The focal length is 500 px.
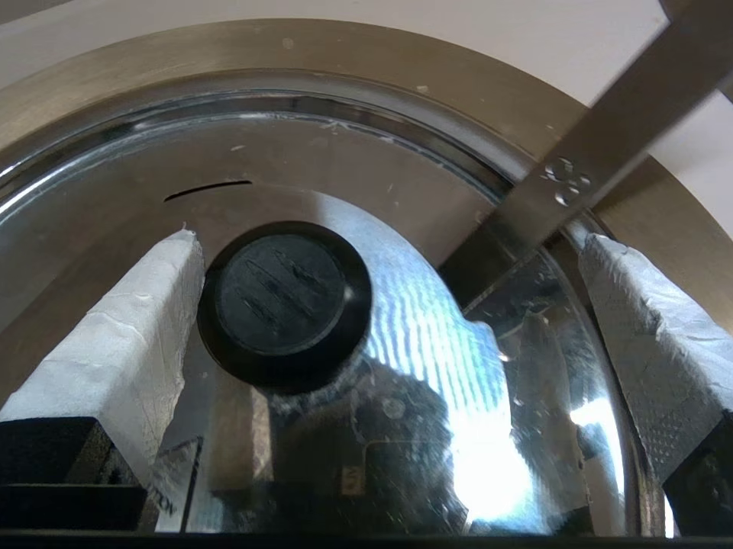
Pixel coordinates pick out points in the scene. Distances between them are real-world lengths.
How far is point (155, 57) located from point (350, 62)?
0.226 ft

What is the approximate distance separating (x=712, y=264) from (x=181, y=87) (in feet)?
0.577

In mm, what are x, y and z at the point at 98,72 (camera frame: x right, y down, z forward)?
(-93, -70, 169)

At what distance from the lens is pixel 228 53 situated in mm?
174

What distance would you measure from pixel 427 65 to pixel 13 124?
0.461 feet

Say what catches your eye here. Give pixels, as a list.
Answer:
- flat steel strip [618,130]
- black knob [285,302]
- stainless lid [90,197]

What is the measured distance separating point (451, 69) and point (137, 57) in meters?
0.110

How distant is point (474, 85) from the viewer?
169 mm

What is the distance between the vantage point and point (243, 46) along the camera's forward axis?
0.574ft

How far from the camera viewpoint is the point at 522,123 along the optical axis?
162 mm

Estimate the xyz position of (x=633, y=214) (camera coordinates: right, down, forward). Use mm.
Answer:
(80, -18, 151)

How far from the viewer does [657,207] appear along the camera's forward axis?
15.3cm

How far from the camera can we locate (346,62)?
0.565 feet

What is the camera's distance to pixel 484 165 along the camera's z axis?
122 millimetres

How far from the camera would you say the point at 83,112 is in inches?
6.36
